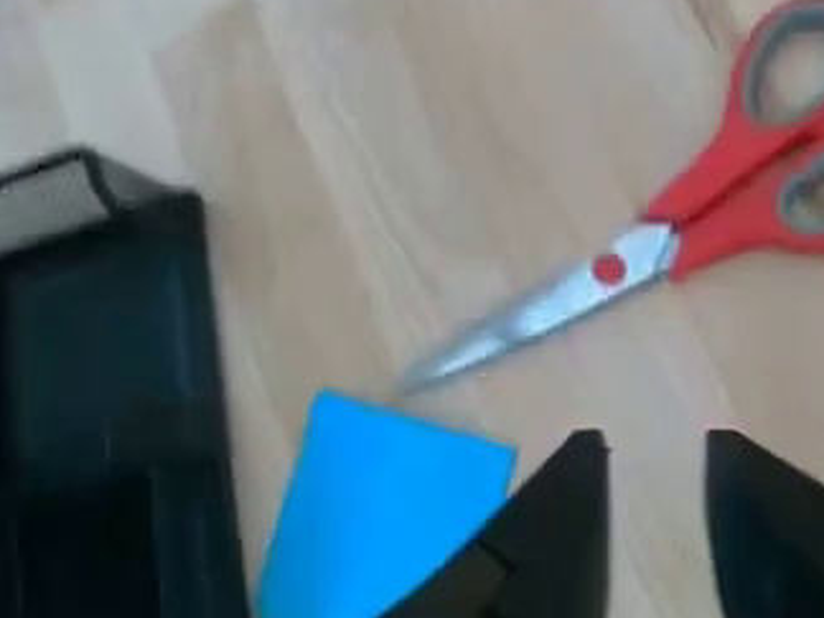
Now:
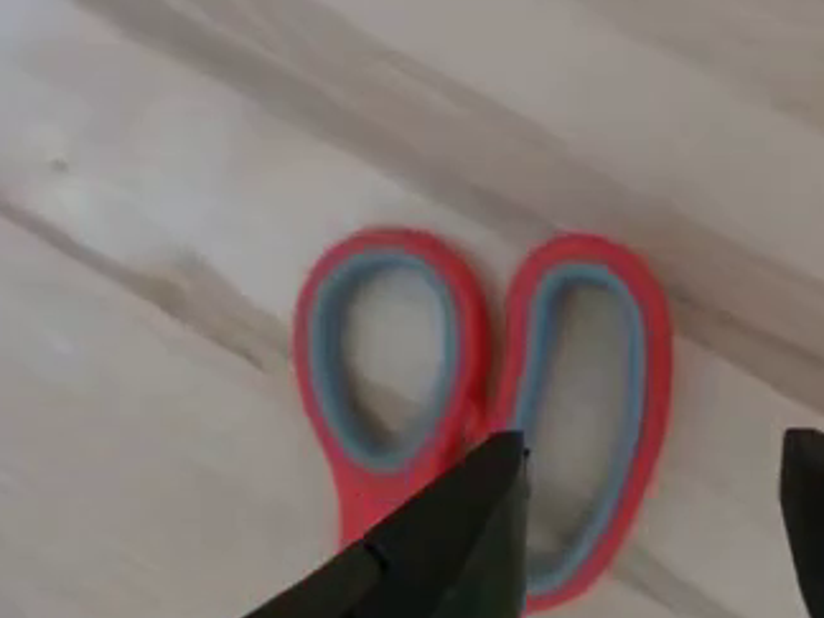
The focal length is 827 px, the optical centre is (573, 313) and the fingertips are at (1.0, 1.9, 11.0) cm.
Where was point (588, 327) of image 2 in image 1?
out of view
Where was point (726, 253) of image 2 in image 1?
out of view
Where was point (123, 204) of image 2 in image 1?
out of view
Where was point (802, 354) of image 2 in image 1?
out of view
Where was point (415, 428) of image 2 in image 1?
[782, 120]
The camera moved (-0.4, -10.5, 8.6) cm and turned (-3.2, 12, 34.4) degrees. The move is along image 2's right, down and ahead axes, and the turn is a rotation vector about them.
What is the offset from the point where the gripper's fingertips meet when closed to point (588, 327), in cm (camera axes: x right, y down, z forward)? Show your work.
In image 1: out of view, so can't triangulate
Estimated depth ≈ 16.1 cm
Right of the camera = (x − centre x) × depth / focal length = (588 − 573) × 16.1 / 827 = 0.3 cm
Down from the camera = (y − centre y) × depth / focal length = (327 − 313) × 16.1 / 827 = 0.3 cm
Offset = (right, down, depth) − fingertips = (0.3, 0.3, 16.1) − (1.0, 1.9, 11.0) = (-0.7, -1.6, 5.1) cm
Would closing now pinch that exact spot? no
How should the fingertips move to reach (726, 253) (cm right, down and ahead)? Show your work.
In image 1: out of view, so can't triangulate
Estimated depth ≈ 15.8 cm
Right of the camera = (x − centre x) × depth / focal length = (726 − 573) × 15.8 / 827 = 2.9 cm
Down from the camera = (y − centre y) × depth / focal length = (253 − 313) × 15.8 / 827 = -1.1 cm
Offset = (right, down, depth) − fingertips = (2.9, -1.1, 15.8) − (1.0, 1.9, 11.0) = (1.9, -3.0, 4.8) cm
Would closing now pinch that exact spot? no
